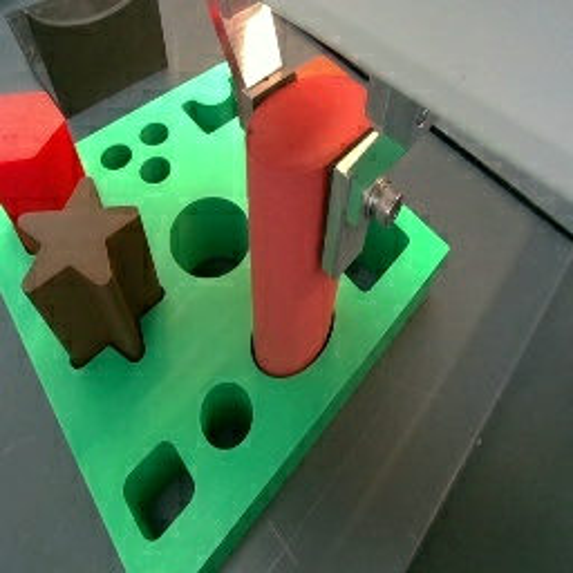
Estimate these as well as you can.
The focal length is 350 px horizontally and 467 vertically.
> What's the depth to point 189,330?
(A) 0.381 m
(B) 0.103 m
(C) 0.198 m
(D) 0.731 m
C
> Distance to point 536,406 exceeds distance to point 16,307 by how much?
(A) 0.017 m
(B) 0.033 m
B
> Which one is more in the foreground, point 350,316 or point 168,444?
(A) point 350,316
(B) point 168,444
B
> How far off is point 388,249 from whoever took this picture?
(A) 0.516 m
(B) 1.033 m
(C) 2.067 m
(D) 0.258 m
D
